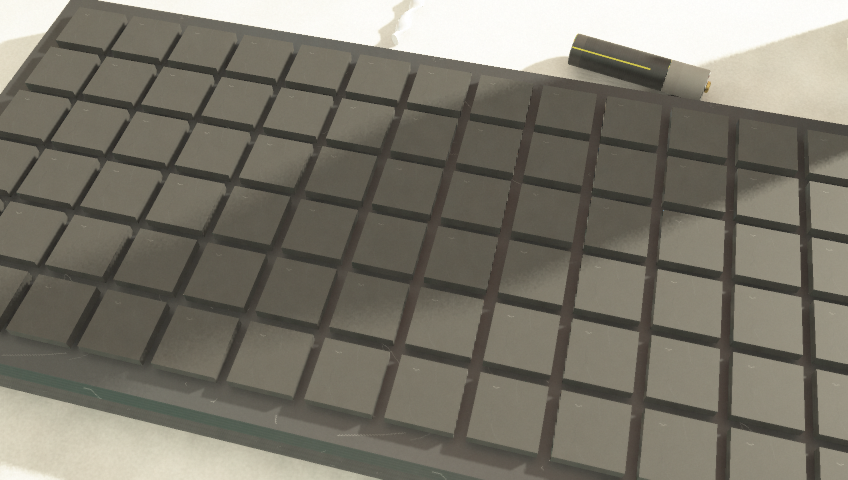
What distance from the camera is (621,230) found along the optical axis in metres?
0.203

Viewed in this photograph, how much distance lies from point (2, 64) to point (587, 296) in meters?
0.209

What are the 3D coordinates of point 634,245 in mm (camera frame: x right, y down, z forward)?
(54, 1, 201)

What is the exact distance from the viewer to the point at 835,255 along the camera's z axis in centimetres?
19.9

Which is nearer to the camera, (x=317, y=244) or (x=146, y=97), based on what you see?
(x=317, y=244)

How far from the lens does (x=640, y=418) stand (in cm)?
17.8

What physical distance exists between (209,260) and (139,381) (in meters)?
0.034

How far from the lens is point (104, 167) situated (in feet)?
0.708

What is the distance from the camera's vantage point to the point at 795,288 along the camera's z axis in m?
0.195

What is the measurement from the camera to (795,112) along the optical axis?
0.248m

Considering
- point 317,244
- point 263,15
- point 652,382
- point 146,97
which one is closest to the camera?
point 652,382

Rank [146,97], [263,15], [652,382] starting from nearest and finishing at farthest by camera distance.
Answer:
[652,382]
[146,97]
[263,15]

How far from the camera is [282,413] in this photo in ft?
0.588

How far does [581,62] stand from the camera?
254mm

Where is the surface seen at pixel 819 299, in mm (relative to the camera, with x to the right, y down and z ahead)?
(99, 15, 195)

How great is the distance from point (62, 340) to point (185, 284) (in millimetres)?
31

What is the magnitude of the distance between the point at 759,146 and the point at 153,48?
18.3 cm

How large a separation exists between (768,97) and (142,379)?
0.207 m

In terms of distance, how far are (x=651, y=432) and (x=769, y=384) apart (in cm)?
3.1

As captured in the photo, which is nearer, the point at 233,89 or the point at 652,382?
the point at 652,382

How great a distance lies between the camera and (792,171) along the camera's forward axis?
0.215m

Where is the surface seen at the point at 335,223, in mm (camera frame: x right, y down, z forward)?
(-23, -4, 205)

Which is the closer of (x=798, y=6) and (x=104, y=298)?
(x=104, y=298)
